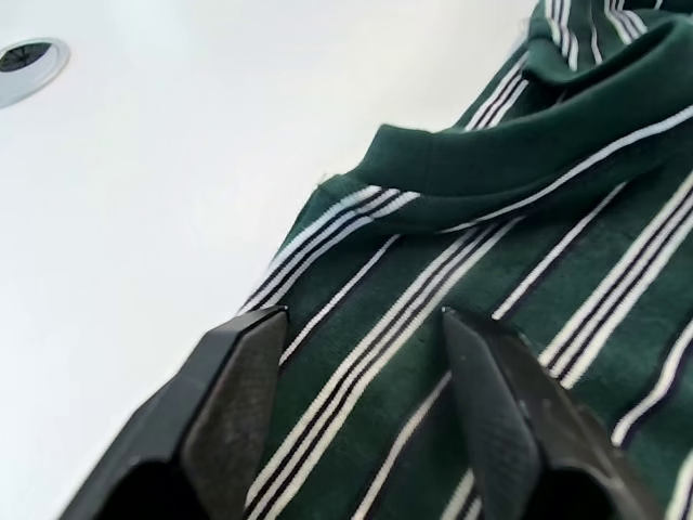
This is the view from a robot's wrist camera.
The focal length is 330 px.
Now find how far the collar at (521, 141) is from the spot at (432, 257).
0.05m

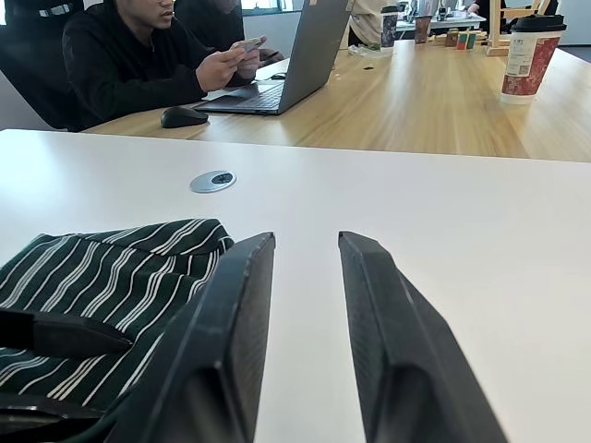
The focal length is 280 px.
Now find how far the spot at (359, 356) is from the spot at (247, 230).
0.22m

